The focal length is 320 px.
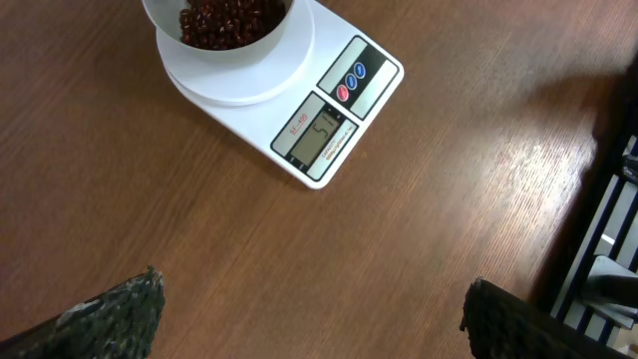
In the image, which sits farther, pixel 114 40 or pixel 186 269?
pixel 114 40

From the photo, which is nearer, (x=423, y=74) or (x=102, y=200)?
(x=102, y=200)

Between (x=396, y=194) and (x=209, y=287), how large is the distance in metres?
0.192

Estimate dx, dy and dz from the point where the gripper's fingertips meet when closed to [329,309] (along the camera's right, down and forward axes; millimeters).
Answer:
(10, 83, 196)

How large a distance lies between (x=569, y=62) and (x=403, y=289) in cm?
30.3

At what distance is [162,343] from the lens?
0.280 meters

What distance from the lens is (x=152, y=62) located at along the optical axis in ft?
1.067

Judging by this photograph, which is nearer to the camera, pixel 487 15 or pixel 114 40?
pixel 114 40

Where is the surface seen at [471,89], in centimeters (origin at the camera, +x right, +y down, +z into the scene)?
(15.7, -9.5, 33.5)

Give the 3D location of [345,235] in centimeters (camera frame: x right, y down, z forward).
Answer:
(2.4, 5.2, 30.3)

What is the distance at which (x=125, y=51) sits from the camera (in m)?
0.326

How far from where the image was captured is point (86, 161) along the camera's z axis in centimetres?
30.5

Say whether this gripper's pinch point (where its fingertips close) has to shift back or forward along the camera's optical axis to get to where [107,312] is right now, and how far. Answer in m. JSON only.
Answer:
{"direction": "back", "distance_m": 0.024}

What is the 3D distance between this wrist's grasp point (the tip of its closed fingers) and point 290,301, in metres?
0.211

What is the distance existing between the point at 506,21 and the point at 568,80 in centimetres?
9.1

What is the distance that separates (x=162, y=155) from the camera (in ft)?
1.014

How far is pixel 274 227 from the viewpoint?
302 millimetres

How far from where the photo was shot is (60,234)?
293 millimetres

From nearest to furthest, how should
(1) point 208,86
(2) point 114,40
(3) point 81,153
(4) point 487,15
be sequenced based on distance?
(1) point 208,86
(3) point 81,153
(2) point 114,40
(4) point 487,15

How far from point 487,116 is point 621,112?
147 millimetres

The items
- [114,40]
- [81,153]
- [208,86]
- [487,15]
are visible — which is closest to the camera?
[208,86]

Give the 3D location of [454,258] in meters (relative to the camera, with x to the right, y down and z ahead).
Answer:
(0.127, 0.074, 0.304)

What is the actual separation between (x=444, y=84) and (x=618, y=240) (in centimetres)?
22.0

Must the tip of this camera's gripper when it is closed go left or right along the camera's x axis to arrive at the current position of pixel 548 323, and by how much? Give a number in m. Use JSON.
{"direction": "right", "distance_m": 0.049}

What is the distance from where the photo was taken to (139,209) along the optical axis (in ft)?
0.982

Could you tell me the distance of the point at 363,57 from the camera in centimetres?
31.3

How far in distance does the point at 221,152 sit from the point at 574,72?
0.381 m
